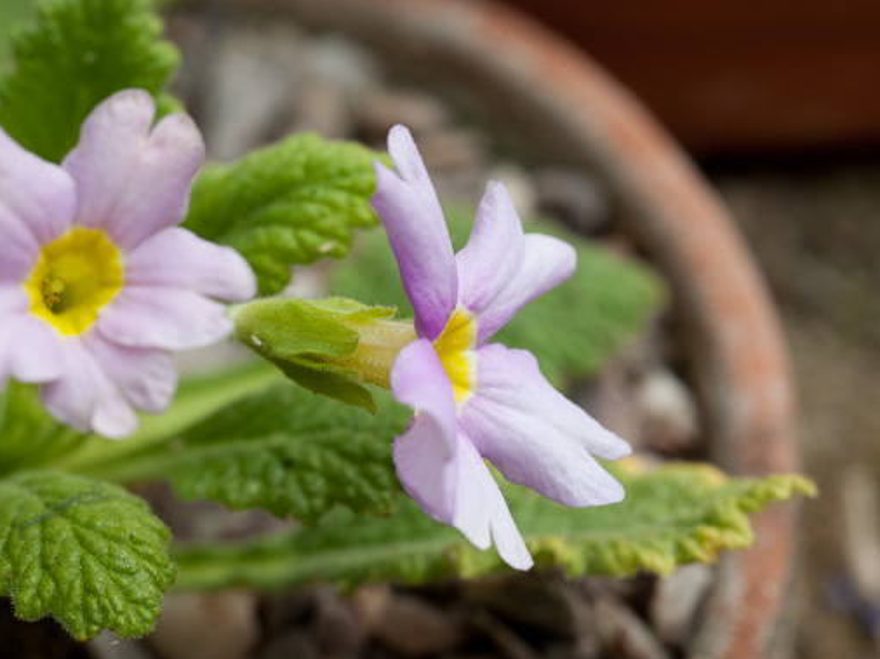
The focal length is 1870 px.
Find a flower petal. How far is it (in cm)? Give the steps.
Position in the image: (416, 235)
Endpoints: (392, 129), (439, 336)
Apparent span = √((439 − 392)² + (336 − 129)²) = 212 px
Real span ≈ 1.5 cm
Depth = focal length × real span ÷ apparent span = 1870 × 1.5 ÷ 212 = 13.2 cm
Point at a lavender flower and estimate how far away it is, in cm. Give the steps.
Position in the image: (477, 369)
Endpoints: (400, 126), (529, 564)
Apparent span = √((529 − 400)² + (564 − 126)²) = 457 px
Real span ≈ 3.3 cm
Depth = focal length × real span ÷ apparent span = 1870 × 3.3 ÷ 457 = 13.5 cm
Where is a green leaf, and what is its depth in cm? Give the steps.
Position in the image: (550, 536)
Endpoints: (180, 572), (811, 494)
Apparent span = √((811 − 180)² + (572 − 494)²) = 636 px
Real span ≈ 5.6 cm
Depth = focal length × real span ÷ apparent span = 1870 × 5.6 ÷ 636 = 16.5 cm
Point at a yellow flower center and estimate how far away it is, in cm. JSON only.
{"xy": [75, 280], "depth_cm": 13.4}
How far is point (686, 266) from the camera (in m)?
0.217
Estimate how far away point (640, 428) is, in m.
0.209
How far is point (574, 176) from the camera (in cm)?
23.3
